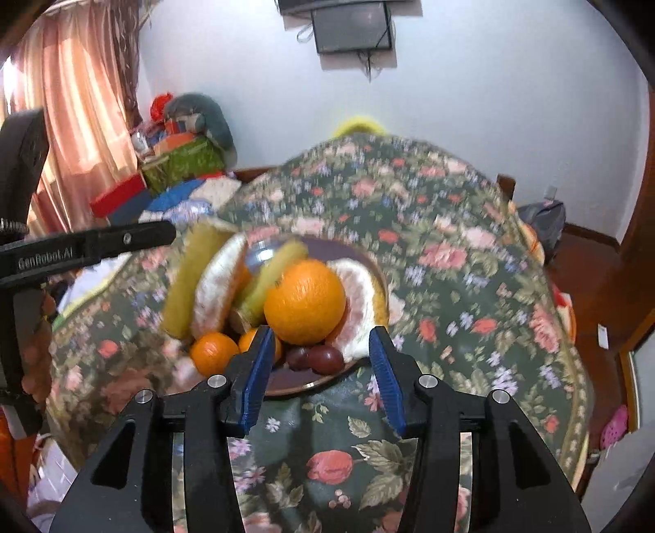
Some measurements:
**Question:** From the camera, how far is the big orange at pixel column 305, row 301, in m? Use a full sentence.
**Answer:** Measured from the camera, the big orange at pixel column 305, row 301 is 0.171 metres away.

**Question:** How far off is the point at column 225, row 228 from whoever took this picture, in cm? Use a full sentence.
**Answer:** The distance from the camera to the point at column 225, row 228 is 19.9 centimetres.

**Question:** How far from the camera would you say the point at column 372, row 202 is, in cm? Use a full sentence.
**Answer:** The point at column 372, row 202 is at a depth of 37.4 centimetres.

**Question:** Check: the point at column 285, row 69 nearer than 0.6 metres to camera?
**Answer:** No.

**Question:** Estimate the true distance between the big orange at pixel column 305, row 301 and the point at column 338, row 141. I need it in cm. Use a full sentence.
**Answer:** In the real scene, the big orange at pixel column 305, row 301 and the point at column 338, row 141 are separated by 55.9 centimetres, point to point.

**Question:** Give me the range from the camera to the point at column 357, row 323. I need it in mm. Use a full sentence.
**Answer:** The point at column 357, row 323 appears at a camera distance of 184 millimetres.

